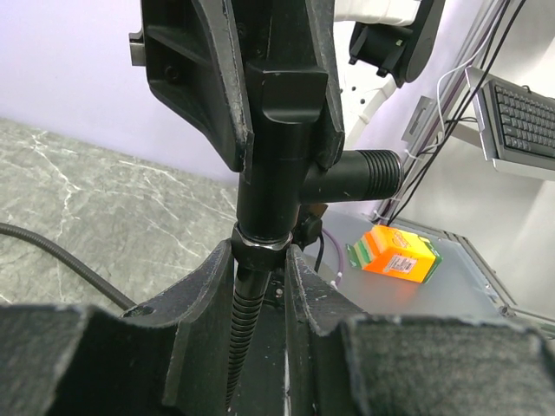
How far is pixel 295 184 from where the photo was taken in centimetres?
11.6

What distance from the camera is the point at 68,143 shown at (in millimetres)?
716

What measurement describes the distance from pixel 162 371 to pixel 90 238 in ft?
1.683

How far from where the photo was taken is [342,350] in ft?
0.135

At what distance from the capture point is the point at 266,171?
0.363 feet

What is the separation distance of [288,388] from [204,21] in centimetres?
38.5

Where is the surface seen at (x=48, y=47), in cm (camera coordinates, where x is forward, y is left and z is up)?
(69.0, 46.9, 33.5)

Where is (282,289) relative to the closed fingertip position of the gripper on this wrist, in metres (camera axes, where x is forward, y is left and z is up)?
(0.360, -0.015, -0.101)

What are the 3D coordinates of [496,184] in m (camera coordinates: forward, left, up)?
(0.898, -0.588, 0.070)

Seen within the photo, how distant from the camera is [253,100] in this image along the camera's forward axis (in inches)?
3.99

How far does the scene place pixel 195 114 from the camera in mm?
129

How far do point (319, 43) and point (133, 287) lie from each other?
1.389ft

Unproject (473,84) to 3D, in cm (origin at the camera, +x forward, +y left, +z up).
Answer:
(56.9, -33.3, 21.3)

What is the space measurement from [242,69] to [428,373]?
0.313 feet

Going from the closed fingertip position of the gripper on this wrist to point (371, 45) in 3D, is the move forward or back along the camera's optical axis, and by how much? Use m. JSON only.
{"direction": "forward", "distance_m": 0.292}

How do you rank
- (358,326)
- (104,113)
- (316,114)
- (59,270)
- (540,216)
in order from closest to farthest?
1. (358,326)
2. (316,114)
3. (59,270)
4. (104,113)
5. (540,216)

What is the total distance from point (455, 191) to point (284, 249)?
91.2 centimetres

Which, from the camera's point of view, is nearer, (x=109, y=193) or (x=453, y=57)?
(x=109, y=193)

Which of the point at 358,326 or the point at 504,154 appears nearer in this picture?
the point at 358,326

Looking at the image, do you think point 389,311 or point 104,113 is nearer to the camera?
point 389,311

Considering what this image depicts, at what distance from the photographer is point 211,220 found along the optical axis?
63.5 cm

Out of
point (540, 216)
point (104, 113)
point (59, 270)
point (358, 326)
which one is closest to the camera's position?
point (358, 326)

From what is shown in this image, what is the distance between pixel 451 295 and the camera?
67.0cm

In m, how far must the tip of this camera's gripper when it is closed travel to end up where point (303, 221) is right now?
0.333

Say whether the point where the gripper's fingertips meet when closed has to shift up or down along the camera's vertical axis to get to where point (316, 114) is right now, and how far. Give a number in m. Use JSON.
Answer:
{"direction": "up", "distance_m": 0.047}

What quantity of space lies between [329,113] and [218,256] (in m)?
0.062

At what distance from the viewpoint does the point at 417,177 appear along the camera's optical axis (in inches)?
29.61
